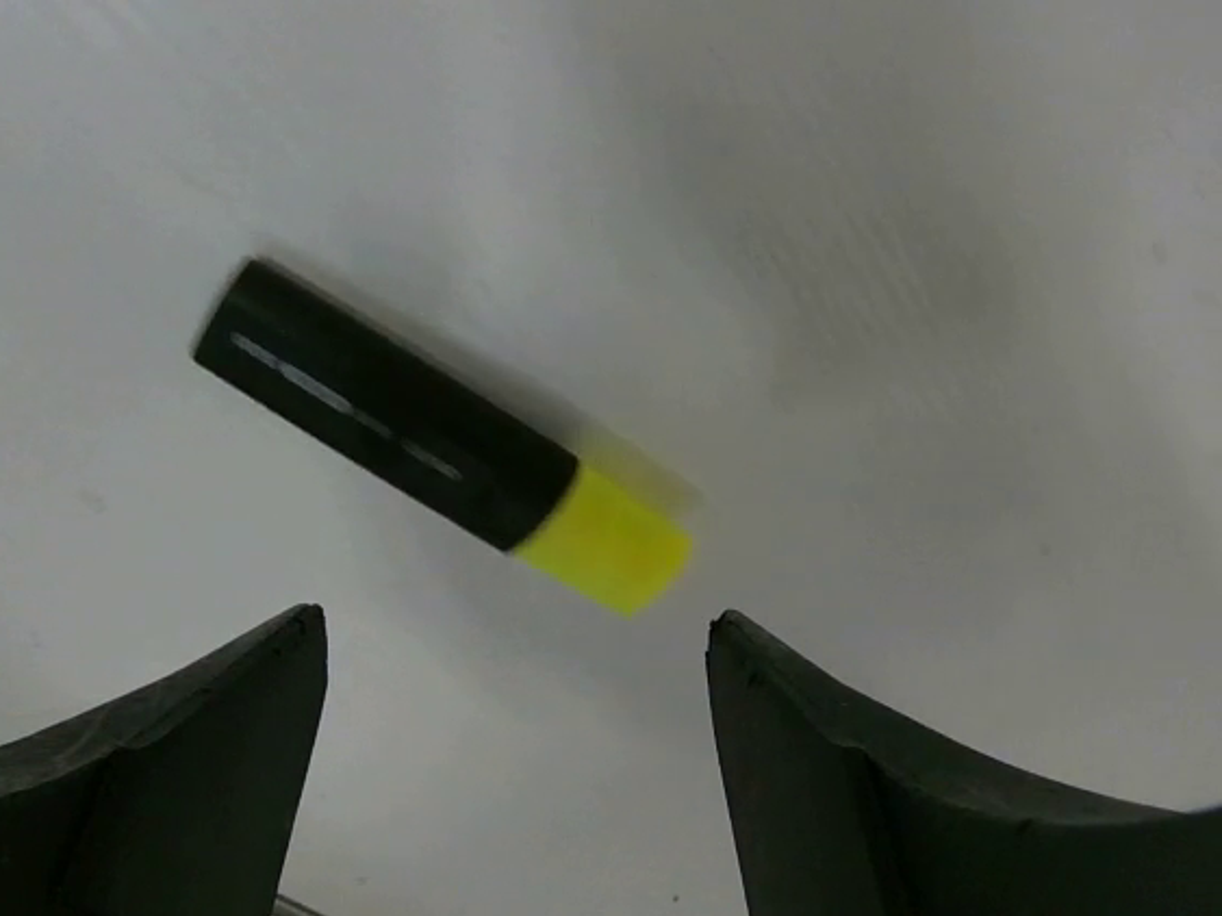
What does the black yellow-capped highlighter measure across in centimeters? Answer in JSON.
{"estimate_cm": 2.4}
What is the longest dimension of the black yellow-capped highlighter in centimeters? Answer in JSON.
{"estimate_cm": 10.3}
